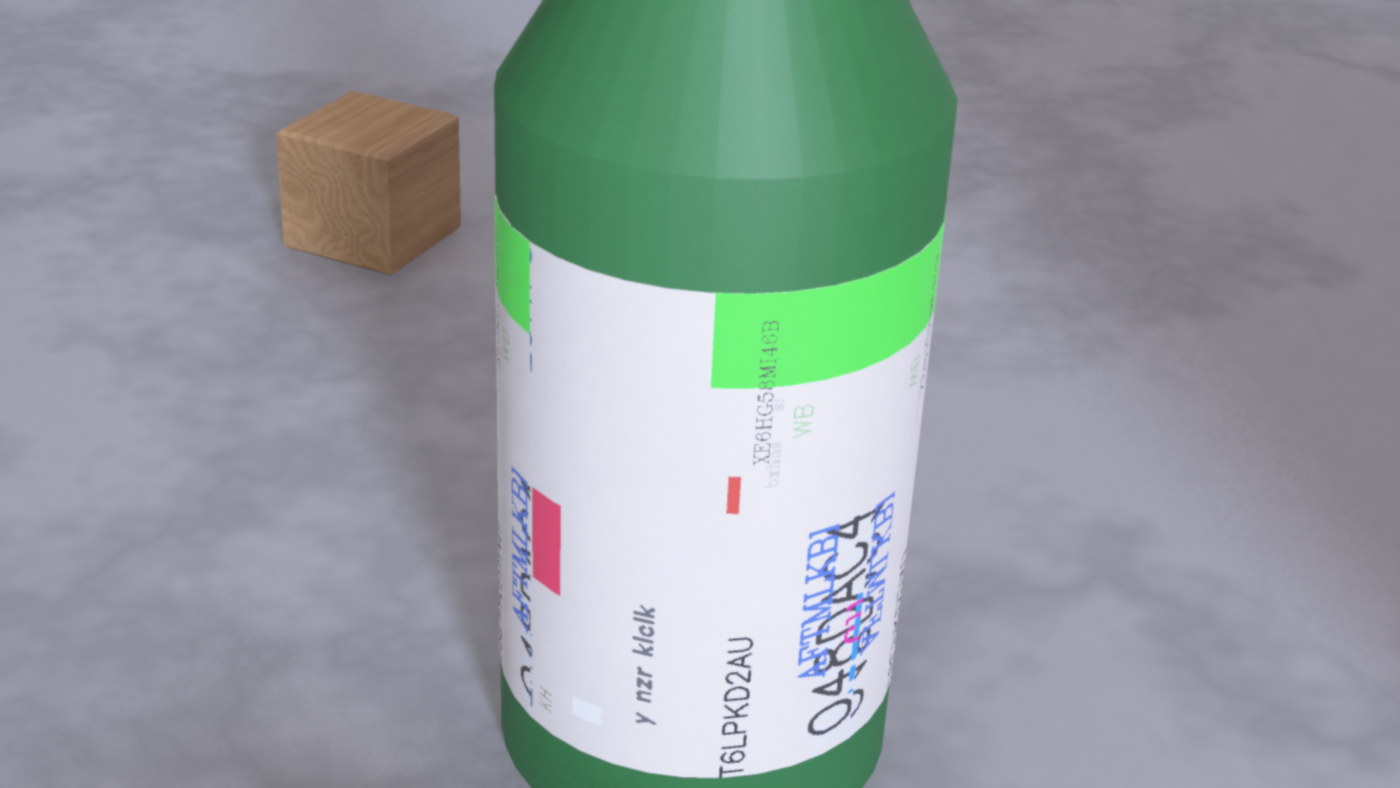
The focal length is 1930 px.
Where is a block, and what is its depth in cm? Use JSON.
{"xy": [369, 181], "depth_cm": 45.7}
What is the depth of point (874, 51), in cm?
25.2
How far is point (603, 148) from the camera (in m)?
0.248
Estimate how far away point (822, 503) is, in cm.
27.4
